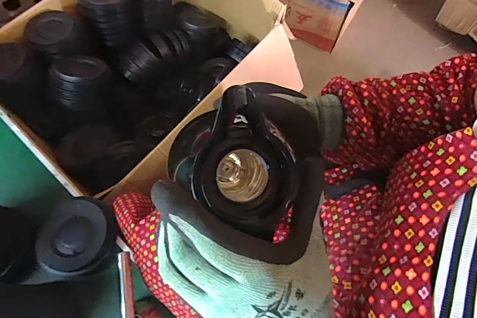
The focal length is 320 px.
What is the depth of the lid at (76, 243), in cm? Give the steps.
Edge pixels: (36, 238), (117, 238)
Physical size ~ 13.3 cm
Size in the image = 117 - 36 = 81 px
Distance = focal length * physical size / size in the image = 320 * 13.3 / 81 = 52.5 cm
